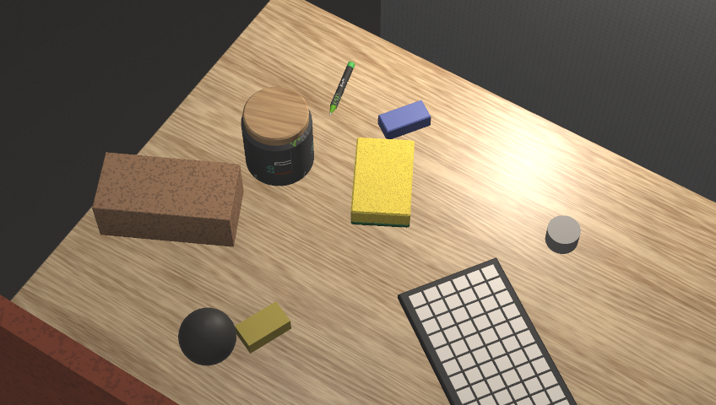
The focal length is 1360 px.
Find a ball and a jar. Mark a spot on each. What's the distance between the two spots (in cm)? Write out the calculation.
Ball: at (207, 337), depth ~ 153.1 cm
Jar: at (278, 136), depth ~ 162.6 cm
Difference across the image ~ 24.2 cm
Depth difference = 162.6 - 153.1 = 9.5 cm
Distance = sqrt(difference across the image**2 + depth difference**2) = sqrt(24.2**2 + 9.5**2) = 26.0 cm
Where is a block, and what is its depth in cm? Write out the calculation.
Pixel: (263, 326)
Edge pixels: (241, 340), (284, 314)
Apparent span = sqrt((284 - 241)**2 + (340 - 314)**2) = 50 px
Physical span ~ 5.9 cm
Depth = focal length * physical span / apparent span = 1360 * 5.9 / 50 = 160.5 cm
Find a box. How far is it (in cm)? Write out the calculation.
Pixel: (169, 199)
Edge pixels: (95, 192), (240, 205)
Apparent span = sqrt((240 - 95)**2 + (205 - 192)**2) = 146 px
Physical span ~ 17.5 cm
Depth = focal length * physical span / apparent span = 1360 * 17.5 / 146 = 163.0 cm
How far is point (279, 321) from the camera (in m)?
1.589
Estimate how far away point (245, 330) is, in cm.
158.3
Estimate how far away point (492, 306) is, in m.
1.602
